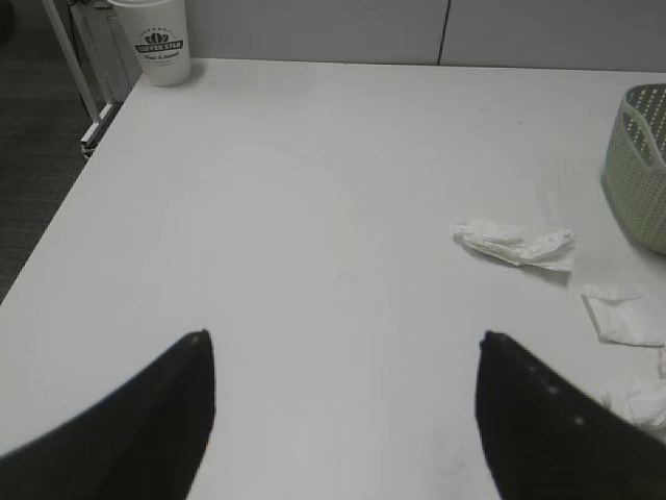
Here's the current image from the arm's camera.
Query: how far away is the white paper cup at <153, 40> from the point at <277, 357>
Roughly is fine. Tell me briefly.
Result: Roughly 41 centimeters in a straight line.
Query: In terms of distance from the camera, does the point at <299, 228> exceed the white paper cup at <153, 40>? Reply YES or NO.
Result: NO
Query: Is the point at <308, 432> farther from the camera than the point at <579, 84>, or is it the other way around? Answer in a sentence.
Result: The point at <579, 84> sits farther back.
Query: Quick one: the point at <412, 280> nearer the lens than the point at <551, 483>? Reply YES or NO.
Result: NO
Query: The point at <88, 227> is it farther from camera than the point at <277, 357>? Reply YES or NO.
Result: YES
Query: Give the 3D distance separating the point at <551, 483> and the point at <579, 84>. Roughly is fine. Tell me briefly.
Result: About 69 centimeters apart.
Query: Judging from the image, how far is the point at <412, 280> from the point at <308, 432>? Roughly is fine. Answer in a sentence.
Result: It's about 16 centimeters.
